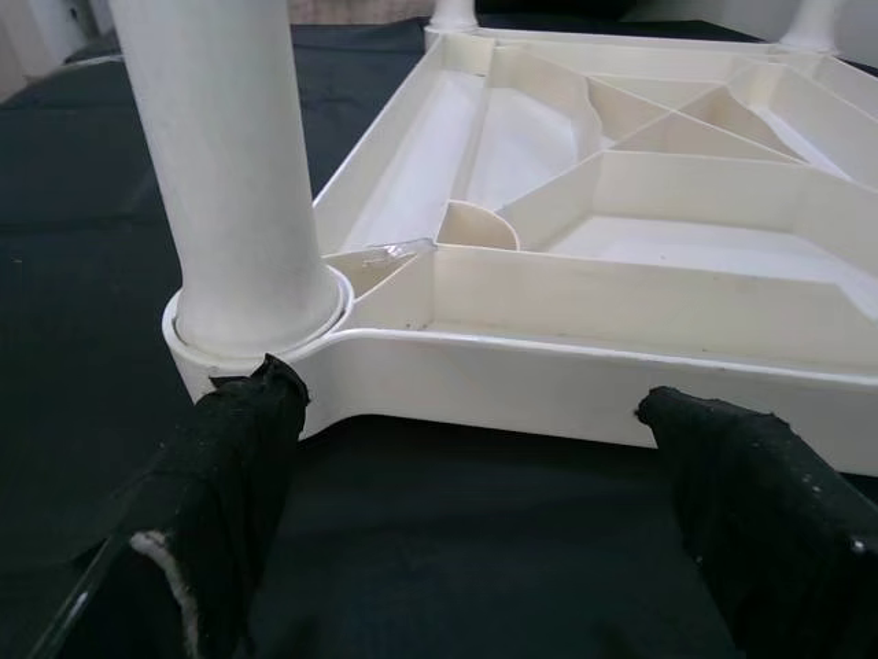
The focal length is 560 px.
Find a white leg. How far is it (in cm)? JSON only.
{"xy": [211, 69], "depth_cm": 11.9}
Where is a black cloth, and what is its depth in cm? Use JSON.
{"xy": [431, 541], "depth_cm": 15.3}
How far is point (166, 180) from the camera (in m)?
0.135
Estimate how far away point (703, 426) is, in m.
0.085
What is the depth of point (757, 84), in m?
0.420
